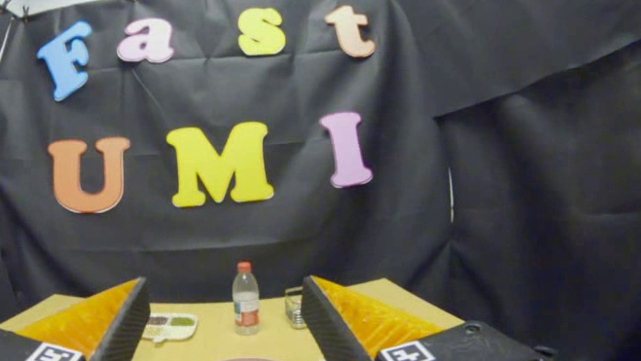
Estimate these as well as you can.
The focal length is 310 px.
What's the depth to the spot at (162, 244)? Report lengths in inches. 37.4
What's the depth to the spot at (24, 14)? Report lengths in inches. 28.1
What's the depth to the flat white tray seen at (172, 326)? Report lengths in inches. 26.6
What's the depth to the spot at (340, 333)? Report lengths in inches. 4.2
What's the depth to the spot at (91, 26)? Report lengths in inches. 33.8
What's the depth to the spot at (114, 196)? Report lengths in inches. 35.2
